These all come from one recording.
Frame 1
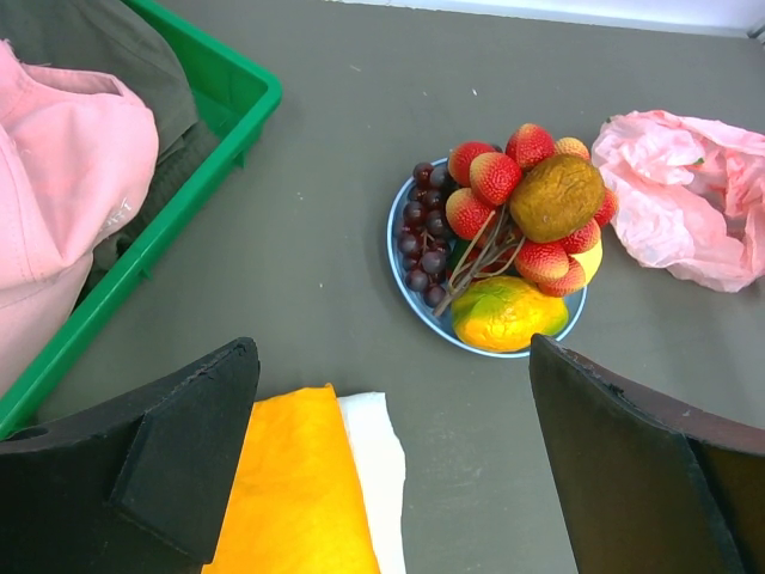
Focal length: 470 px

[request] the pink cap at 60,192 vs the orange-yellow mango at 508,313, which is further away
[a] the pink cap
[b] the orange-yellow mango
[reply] [b]
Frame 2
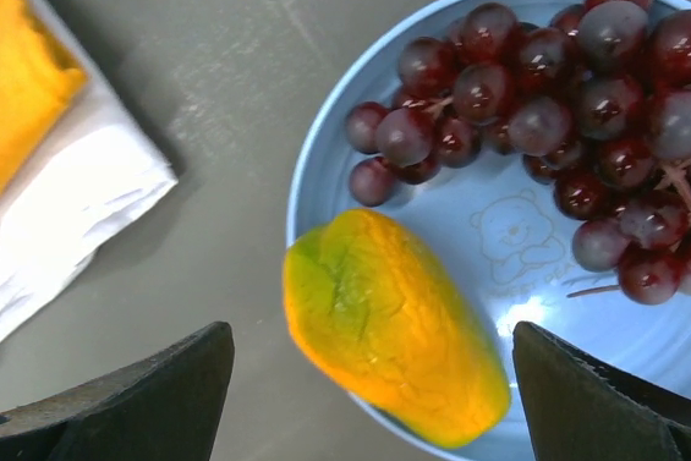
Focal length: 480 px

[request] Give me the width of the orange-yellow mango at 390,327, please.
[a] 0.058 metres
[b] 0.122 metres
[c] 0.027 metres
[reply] [a]
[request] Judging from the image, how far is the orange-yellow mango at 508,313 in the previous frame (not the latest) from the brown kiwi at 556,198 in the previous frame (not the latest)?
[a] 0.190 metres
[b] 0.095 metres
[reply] [b]
